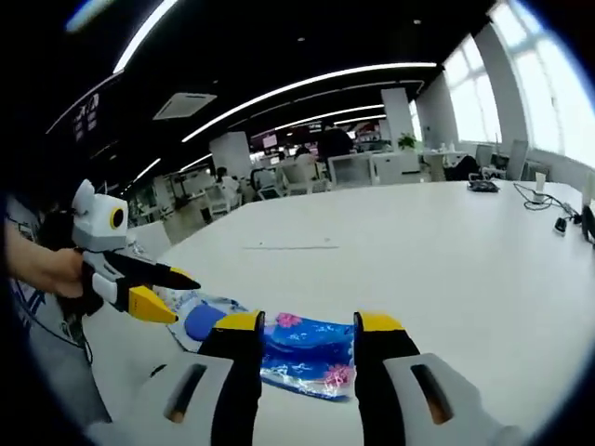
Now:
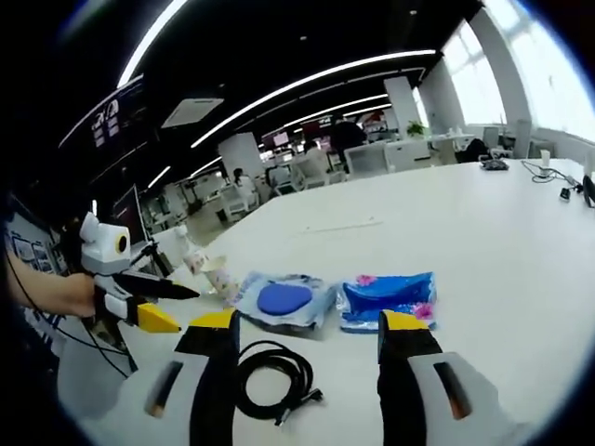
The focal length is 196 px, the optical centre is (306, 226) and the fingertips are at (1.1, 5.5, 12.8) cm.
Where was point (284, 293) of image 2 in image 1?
[209, 318]
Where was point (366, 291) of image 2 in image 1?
[283, 337]
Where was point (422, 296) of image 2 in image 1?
[342, 358]
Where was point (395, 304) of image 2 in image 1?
[312, 359]
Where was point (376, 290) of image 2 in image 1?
[292, 338]
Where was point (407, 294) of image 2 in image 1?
[326, 351]
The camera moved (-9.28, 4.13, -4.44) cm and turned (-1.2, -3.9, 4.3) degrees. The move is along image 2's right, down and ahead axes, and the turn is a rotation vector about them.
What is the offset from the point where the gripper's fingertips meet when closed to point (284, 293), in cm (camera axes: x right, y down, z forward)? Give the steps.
Same point in image 1: (209, 318)
Lens distortion: too large to triangulate
Depth ≈ 33.4 cm
Right of the camera ≈ -3.9 cm
Down from the camera ≈ 11.9 cm
From the fingertips = (right, down, depth) - fingertips = (-3.9, 11.9, 33.4) - (1.1, 5.5, 12.8) = (-5.0, 6.4, 20.6) cm
Would closing now pinch that exact spot? no
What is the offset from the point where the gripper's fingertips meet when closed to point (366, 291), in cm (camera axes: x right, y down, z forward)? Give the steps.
Same point in image 1: (283, 337)
Lens distortion: too large to triangulate
Depth ≈ 25.4 cm
Right of the camera ≈ 8.4 cm
Down from the camera ≈ 9.0 cm
From the fingertips = (right, down, depth) - fingertips = (8.4, 9.0, 25.4) - (1.1, 5.5, 12.8) = (7.3, 3.5, 12.6) cm
Would closing now pinch that exact spot? no
